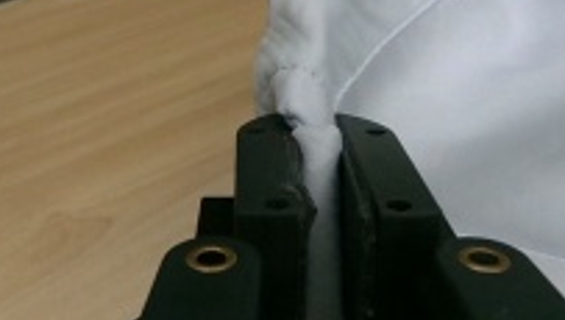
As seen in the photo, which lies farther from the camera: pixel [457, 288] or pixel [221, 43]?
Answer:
pixel [221, 43]
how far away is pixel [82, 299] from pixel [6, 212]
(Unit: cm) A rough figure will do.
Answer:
6 cm
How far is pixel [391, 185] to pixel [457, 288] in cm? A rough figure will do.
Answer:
2 cm
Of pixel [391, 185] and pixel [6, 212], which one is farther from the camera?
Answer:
pixel [6, 212]
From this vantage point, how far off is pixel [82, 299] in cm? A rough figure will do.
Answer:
25 cm
